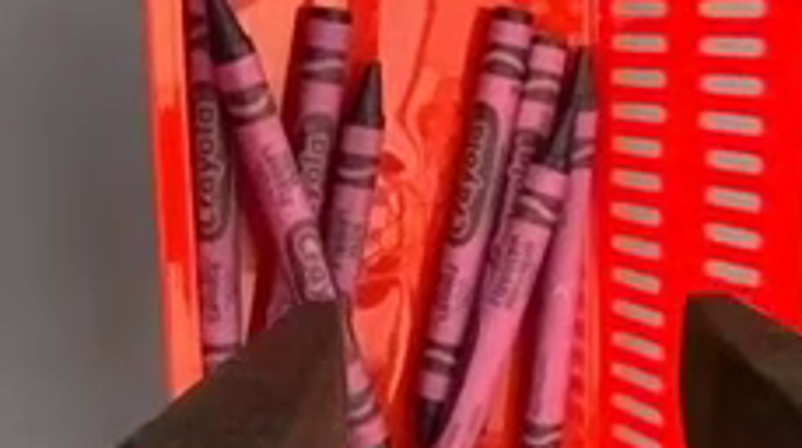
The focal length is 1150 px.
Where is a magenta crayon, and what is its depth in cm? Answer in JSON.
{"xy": [502, 57], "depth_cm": 22.5}
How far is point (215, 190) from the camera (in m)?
0.206
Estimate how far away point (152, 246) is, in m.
0.213
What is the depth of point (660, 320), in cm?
23.2
